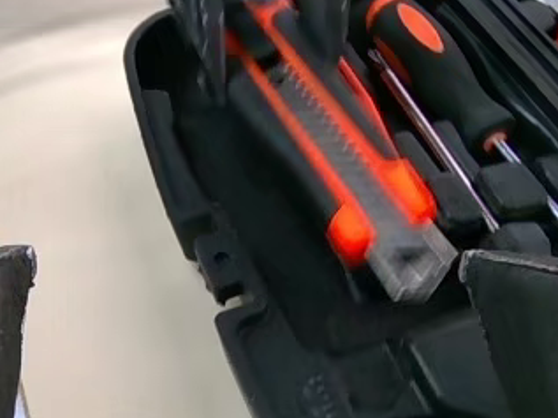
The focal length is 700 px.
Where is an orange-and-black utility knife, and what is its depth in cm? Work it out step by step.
Pixel: (307, 106)
Edge pixels: (287, 167), (374, 104)
Apparent size = sqrt((374 - 287)^2 + (167 - 104)^2) = 107 px
Actual size: about 3.7 cm
Depth = focal length * actual size / apparent size = 700 * 3.7 / 107 = 24.2 cm
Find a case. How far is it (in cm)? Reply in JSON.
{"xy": [342, 367], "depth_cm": 19.9}
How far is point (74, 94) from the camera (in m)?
0.29
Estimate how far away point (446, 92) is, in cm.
25.3
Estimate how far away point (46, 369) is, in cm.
21.6
